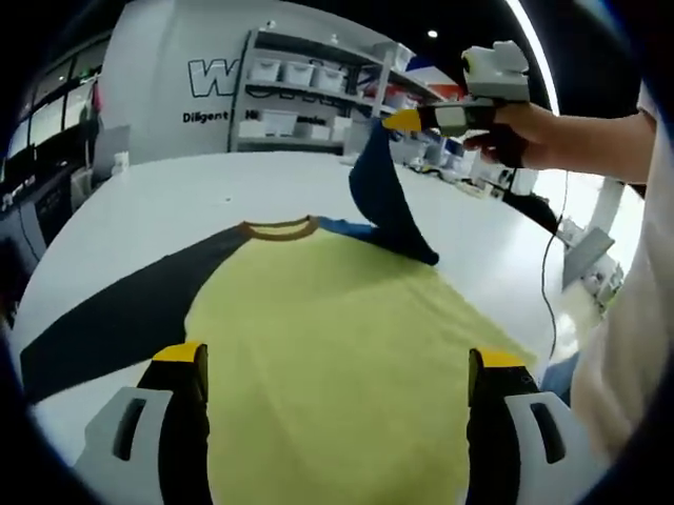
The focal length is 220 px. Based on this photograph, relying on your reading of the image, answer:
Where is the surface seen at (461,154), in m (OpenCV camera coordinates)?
(2.541, -2.076, 3.913)

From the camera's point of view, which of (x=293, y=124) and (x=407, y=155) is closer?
(x=407, y=155)

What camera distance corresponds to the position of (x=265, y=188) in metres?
0.516

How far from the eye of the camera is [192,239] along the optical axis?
11.37 inches

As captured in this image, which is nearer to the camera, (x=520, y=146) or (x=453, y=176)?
(x=520, y=146)

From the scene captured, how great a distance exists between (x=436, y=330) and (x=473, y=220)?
59.8cm

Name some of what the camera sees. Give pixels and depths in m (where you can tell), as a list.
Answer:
- brown collar (279, 227): 0.362 m
- yellow shirt (337, 337): 0.211 m
- cable (543, 284)
- white table (158, 201): 0.367 m

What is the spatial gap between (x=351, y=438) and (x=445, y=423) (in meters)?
0.089

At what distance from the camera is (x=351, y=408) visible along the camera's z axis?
0.492 ft

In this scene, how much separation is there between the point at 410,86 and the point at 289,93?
1743 millimetres

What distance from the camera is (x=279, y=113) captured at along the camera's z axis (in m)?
1.915

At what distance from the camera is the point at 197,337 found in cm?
16.6

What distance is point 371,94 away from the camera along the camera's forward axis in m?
2.249

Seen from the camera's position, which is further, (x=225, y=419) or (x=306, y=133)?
(x=306, y=133)

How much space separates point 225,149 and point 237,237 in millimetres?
2443

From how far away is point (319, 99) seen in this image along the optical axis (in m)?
2.370

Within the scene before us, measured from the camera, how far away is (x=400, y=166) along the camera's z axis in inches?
52.79

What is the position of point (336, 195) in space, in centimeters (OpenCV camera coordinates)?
(-1.3, -14.8, 56.6)
